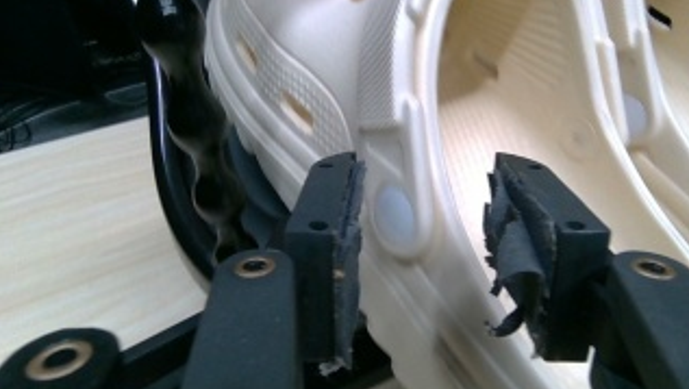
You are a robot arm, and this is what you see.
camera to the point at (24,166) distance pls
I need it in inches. approx. 17.1 inches
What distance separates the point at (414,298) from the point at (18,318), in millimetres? approx. 291 millimetres
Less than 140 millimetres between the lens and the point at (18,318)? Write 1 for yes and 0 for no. 0
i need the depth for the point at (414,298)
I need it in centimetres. approx. 12.6 centimetres
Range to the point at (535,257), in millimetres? approx. 80 millimetres
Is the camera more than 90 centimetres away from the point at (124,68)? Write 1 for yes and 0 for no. 1
